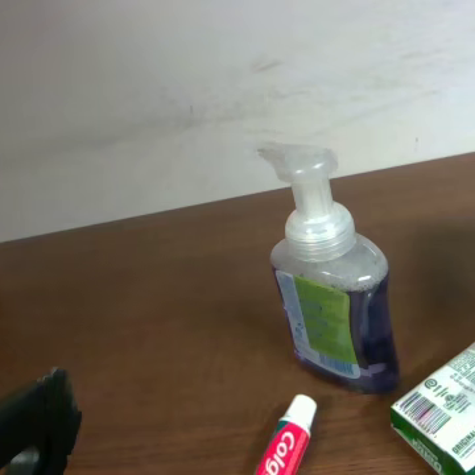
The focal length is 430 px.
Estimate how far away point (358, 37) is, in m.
0.535
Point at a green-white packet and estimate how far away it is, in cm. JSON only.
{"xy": [458, 409], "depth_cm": 22.2}
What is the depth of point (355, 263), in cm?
24.7
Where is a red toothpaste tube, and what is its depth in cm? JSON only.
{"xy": [285, 446], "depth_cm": 24.6}
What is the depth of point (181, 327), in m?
0.400
